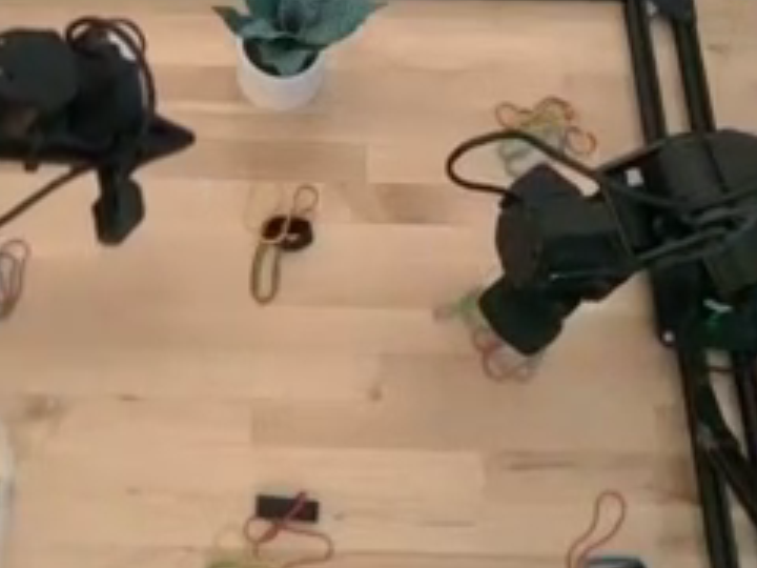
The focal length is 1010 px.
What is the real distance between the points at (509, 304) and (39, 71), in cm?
41.3
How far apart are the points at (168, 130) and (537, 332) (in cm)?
34.4
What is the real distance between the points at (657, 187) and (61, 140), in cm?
43.6
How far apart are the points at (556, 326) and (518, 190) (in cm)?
11.4
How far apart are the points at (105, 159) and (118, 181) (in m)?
0.037
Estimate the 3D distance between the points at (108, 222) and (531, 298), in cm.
34.5
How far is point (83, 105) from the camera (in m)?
0.767
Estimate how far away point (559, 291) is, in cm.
84.3
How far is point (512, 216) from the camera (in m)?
0.742
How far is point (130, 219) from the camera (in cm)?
76.5
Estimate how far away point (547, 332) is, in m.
0.807
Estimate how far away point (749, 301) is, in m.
0.913
